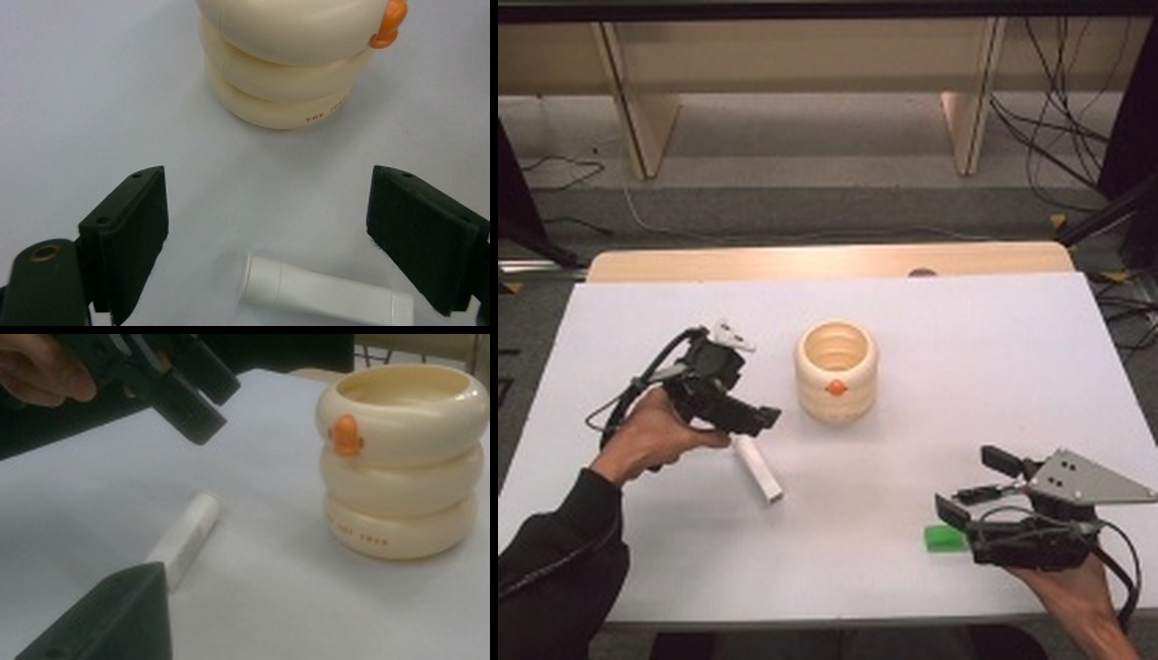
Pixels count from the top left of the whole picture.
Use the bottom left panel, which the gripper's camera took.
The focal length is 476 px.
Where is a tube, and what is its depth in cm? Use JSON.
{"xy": [187, 536], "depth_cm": 31.7}
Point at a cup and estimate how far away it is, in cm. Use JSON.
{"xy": [401, 459], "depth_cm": 25.7}
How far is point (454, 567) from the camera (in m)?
0.295
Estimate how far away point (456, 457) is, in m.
0.267
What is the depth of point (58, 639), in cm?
6.7
